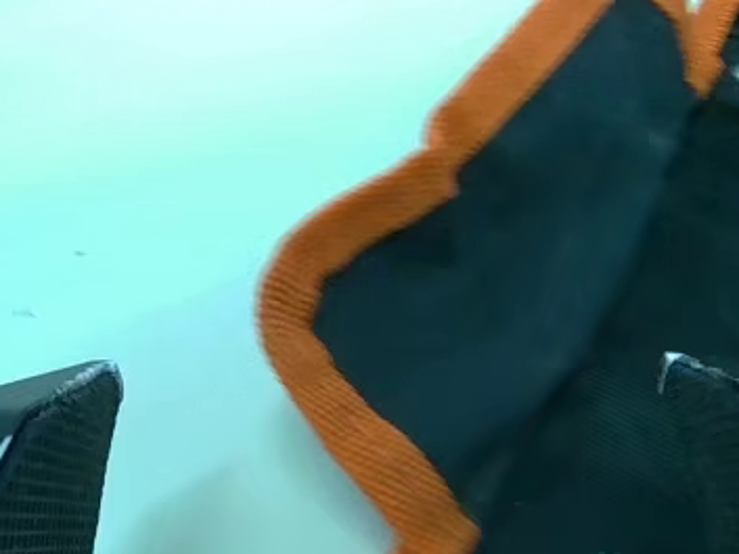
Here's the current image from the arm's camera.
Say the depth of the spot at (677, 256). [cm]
16.8 cm
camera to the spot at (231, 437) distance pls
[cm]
12.6 cm
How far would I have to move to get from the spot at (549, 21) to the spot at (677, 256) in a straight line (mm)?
52 mm
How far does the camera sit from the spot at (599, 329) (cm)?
15.0 cm
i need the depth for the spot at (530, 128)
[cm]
15.3 cm
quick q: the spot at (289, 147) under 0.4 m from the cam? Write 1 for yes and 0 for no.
1
